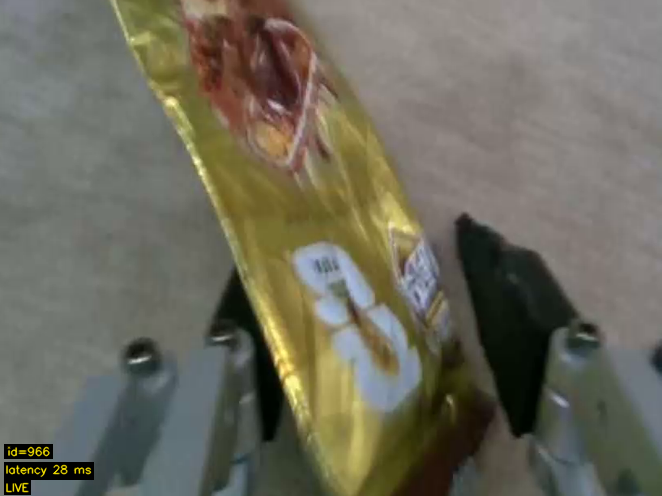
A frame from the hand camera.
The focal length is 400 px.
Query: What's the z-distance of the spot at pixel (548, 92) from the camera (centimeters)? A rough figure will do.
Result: 14 cm
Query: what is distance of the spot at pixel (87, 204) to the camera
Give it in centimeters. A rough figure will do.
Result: 13 cm
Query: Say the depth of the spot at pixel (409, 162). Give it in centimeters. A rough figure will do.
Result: 14 cm
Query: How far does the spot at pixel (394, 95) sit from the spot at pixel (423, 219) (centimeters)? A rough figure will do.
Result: 4 cm
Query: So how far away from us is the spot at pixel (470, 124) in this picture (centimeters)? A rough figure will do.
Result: 14 cm
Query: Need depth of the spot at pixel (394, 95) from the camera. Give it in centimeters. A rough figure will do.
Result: 14 cm
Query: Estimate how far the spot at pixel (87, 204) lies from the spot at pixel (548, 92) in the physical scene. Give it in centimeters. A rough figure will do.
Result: 17 cm
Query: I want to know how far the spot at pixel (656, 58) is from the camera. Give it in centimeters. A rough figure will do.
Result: 15 cm
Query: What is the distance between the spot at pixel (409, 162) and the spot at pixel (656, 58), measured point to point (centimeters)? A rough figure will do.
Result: 10 cm
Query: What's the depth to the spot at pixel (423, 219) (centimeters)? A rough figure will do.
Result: 13 cm
